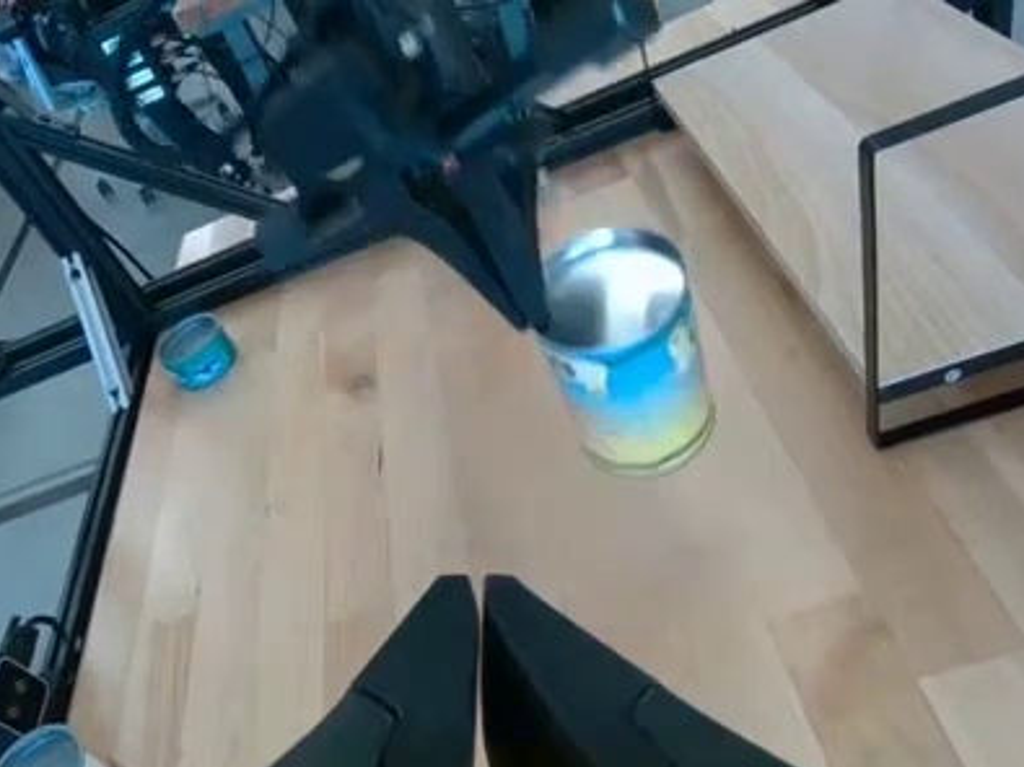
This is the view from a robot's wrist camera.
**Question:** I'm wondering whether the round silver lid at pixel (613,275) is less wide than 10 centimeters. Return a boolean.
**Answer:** True

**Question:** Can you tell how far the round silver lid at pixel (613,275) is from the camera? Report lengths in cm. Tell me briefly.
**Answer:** Looking through the camera, the round silver lid at pixel (613,275) is about 35.8 centimeters away.

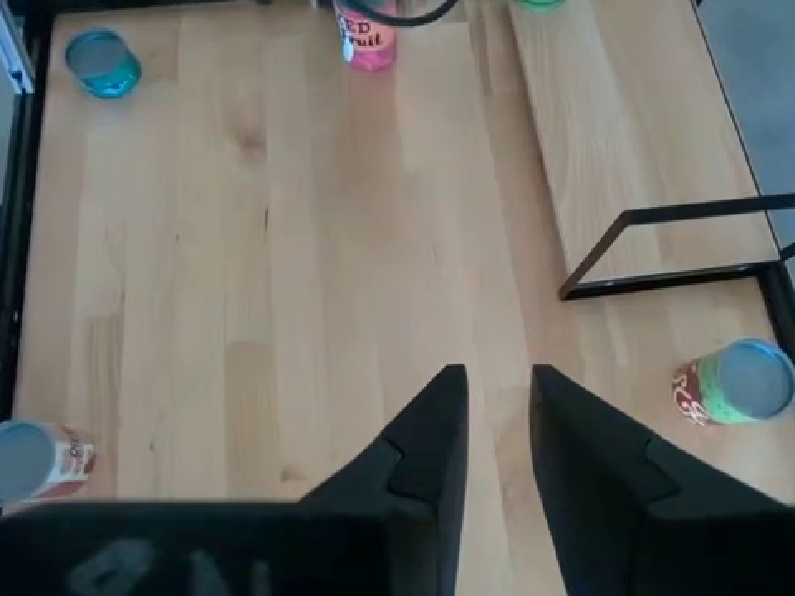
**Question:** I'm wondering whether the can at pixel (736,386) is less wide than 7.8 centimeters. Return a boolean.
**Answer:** True

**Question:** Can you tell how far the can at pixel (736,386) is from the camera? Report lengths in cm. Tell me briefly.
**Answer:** Looking through the camera, the can at pixel (736,386) is about 42.2 centimeters away.

